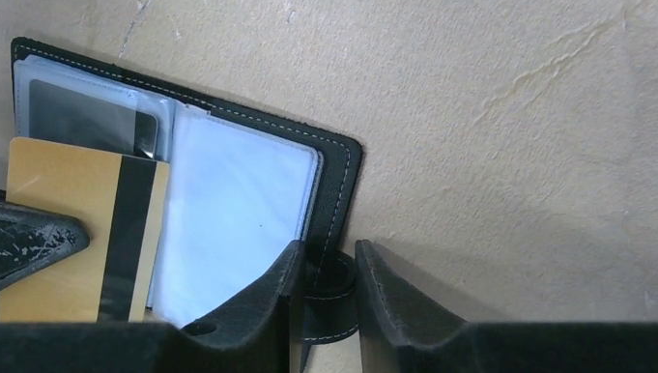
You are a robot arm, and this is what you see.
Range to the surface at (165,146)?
16.4 centimetres
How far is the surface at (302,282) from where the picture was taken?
13.2 centimetres
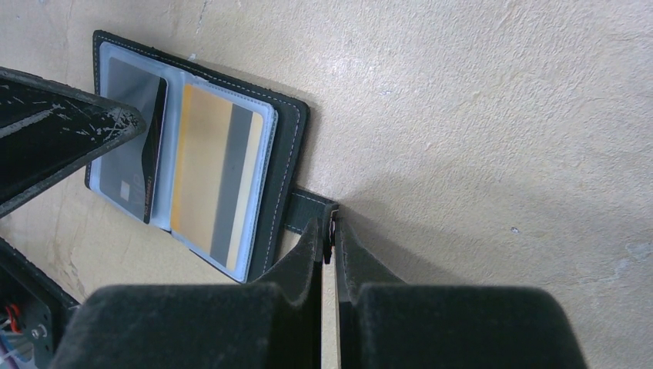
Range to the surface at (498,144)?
11.9 centimetres
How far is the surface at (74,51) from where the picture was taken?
21.6 centimetres
